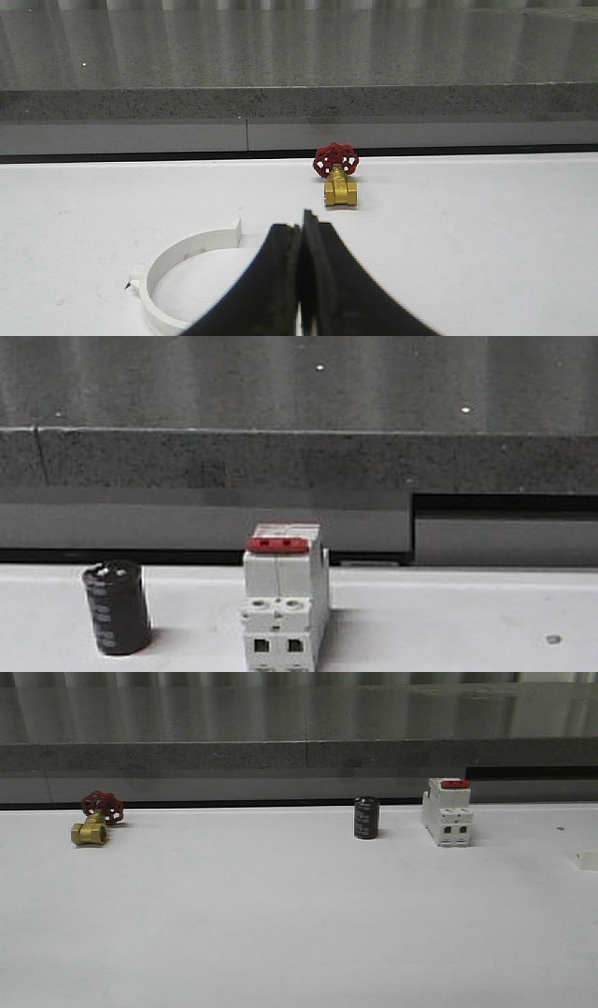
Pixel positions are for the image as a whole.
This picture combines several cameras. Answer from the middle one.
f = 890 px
Camera-to-white breaker located at column 285, row 615 range in cm? Leave out the unit.
46.0

What's your best estimate of how long the black cylinder located at column 115, row 607 is in cm? Leave out the unit.
5.3

Say the depth of the black cylinder located at column 115, row 607. (Unit: cm) Leave out the unit.
48.4

